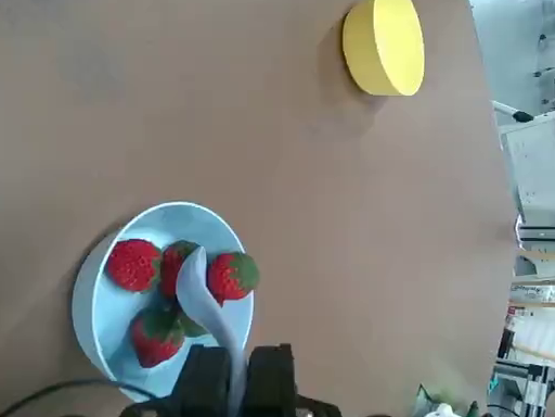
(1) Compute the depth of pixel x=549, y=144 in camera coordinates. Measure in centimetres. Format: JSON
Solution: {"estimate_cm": 243.9}
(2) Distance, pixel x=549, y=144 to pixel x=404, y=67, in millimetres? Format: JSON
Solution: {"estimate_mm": 2397}
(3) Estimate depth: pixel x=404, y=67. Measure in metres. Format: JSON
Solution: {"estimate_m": 0.506}
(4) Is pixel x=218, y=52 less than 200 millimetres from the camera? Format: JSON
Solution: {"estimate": false}
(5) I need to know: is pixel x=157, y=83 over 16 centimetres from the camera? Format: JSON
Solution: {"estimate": true}
